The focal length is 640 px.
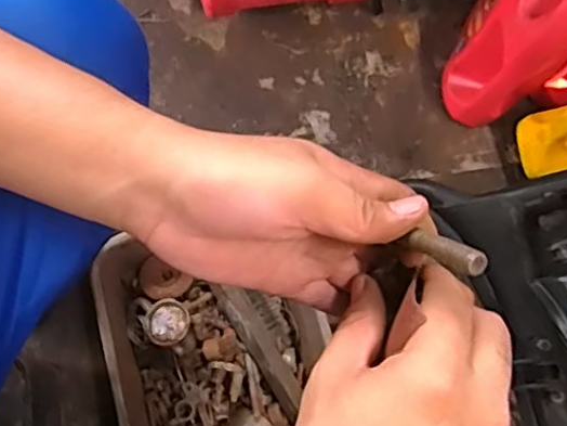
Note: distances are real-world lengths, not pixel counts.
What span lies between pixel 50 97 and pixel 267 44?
0.69 metres

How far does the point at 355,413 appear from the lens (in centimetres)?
27.3

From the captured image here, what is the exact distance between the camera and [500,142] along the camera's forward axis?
3.141ft

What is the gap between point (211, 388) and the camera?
31.02 inches

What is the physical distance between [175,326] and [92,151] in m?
0.49

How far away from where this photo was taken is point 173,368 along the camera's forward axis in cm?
79.2

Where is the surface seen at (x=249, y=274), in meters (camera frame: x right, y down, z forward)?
(-0.019, 0.033, 0.338)

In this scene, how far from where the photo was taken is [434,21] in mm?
1008

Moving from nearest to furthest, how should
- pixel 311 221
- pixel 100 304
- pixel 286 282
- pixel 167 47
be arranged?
pixel 311 221 < pixel 286 282 < pixel 100 304 < pixel 167 47

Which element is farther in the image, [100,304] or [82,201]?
[100,304]

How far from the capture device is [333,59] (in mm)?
967

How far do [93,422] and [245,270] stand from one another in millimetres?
571

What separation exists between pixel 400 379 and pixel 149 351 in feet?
1.90

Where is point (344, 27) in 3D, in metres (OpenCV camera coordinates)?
(0.088, -0.279, 0.985)

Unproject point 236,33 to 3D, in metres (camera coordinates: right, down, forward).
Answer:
(-0.073, -0.270, 0.958)

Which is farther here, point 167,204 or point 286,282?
point 286,282

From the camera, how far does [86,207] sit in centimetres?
32.0

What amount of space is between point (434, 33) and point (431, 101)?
11.3 cm

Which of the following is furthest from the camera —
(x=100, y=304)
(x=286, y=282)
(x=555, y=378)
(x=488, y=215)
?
(x=100, y=304)

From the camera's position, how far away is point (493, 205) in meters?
0.60

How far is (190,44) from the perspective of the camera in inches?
37.00

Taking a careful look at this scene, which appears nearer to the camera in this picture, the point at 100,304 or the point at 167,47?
the point at 100,304

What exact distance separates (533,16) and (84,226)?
566 millimetres
